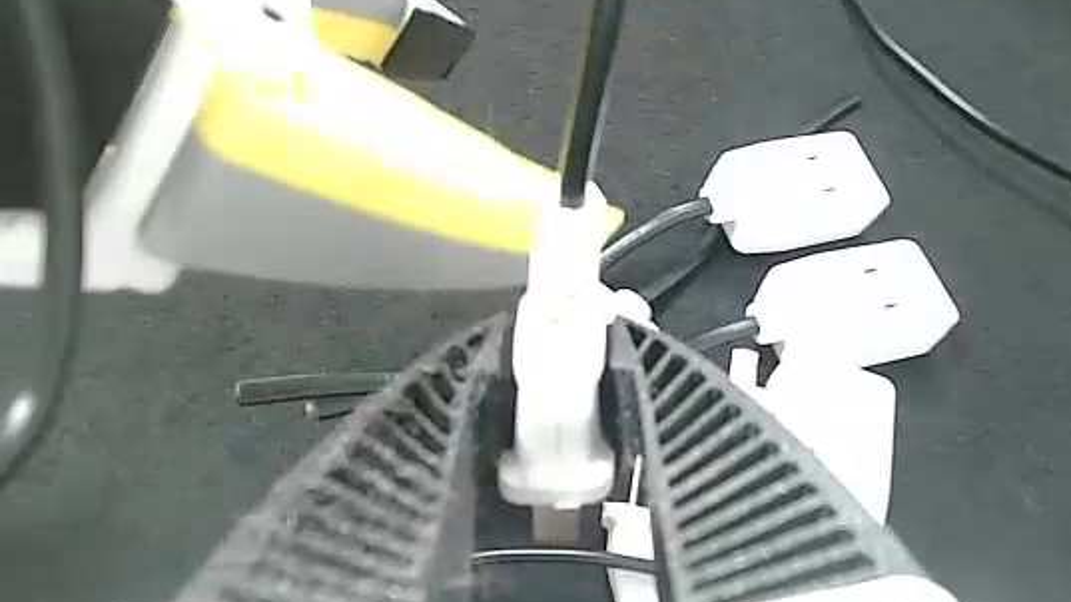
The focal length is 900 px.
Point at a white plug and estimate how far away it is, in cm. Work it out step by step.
Position in the image: (808, 190)
Edge pixels: (783, 139), (804, 245)
Span in pixels = √((804 - 783)² + (245 - 139)²) = 108 px
True span ≈ 3.3 cm
Distance = focal length · true span / span in pixels = 900 · 3.3 / 108 = 27.5 cm
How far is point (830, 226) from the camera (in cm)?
27.3
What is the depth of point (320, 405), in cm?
22.6
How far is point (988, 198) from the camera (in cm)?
30.3
